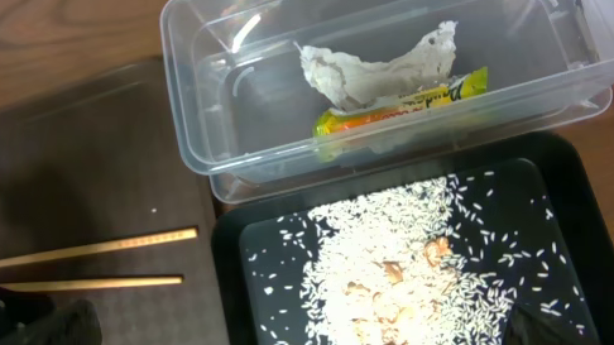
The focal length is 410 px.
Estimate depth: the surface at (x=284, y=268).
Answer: That's 33.7 cm.
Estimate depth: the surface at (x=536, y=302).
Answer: That's 30.6 cm.
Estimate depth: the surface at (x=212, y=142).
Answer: That's 30.3 cm.
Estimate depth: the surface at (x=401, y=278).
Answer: That's 32.2 cm.
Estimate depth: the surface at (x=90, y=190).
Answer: That's 37.4 cm.
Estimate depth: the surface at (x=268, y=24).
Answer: That's 34.9 cm.
